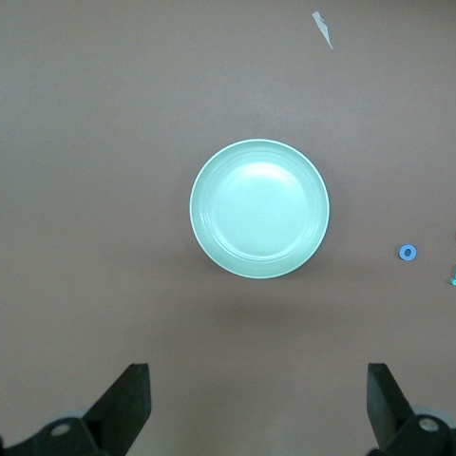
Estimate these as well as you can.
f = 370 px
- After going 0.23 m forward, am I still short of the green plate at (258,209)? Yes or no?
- yes
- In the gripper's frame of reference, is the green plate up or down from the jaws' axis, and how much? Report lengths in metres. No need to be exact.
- Aligning the fingers with the green plate, as seen in the wrist camera, takes a vertical move of 0.06 m up.
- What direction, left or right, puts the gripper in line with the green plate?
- From the hand's current position, the green plate is to the left.
